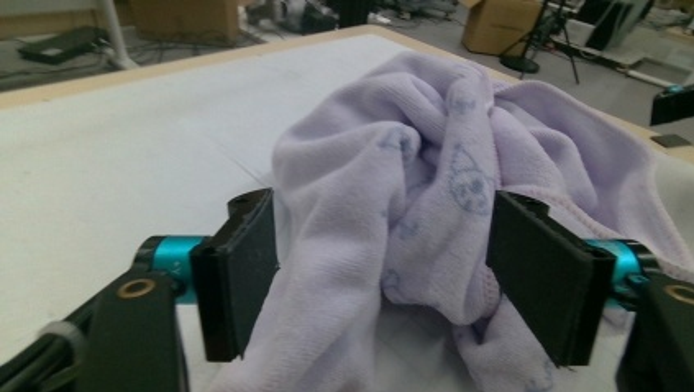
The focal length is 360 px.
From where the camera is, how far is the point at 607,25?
2.727 meters

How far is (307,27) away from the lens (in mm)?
2271

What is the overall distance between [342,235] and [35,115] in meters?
0.269

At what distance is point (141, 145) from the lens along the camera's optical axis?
9.84 inches

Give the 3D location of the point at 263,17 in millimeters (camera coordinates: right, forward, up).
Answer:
(-548, 2324, 1171)

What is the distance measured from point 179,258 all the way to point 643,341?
0.086m

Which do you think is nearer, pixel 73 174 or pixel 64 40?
pixel 73 174

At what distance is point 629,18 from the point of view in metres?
2.750

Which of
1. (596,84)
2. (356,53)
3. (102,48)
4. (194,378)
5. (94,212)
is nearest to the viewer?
(194,378)

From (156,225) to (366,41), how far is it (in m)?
0.392

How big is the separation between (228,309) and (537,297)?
0.216 ft

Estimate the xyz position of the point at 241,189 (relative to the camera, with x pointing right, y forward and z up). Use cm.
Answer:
(-6.7, 22.7, 0.4)

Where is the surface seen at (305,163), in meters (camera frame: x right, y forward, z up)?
(-0.020, 0.177, 0.016)

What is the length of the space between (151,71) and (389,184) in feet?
1.126

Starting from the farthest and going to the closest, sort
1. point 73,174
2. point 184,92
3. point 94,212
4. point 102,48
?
point 102,48 > point 184,92 > point 73,174 > point 94,212

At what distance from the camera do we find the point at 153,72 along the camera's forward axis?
33.9 cm

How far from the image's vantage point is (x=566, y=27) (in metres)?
2.751

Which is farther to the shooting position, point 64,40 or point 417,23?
point 417,23

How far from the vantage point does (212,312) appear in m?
0.069

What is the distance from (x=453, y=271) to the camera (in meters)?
0.141

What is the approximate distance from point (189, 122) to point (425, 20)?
3293 millimetres

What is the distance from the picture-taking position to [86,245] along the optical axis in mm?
181

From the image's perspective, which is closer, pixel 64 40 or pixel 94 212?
pixel 94 212
